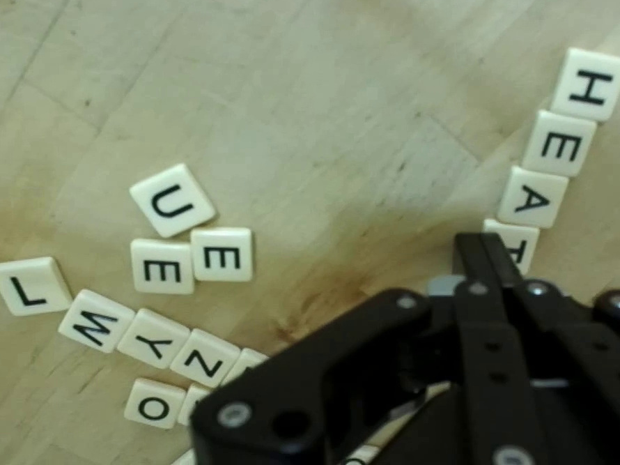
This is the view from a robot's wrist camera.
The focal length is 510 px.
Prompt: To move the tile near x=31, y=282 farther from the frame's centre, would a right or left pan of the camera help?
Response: Right.

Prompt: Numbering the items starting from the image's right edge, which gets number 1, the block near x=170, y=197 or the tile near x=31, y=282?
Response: The block.

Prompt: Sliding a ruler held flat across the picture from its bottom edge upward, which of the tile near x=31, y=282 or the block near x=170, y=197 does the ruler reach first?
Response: The tile.

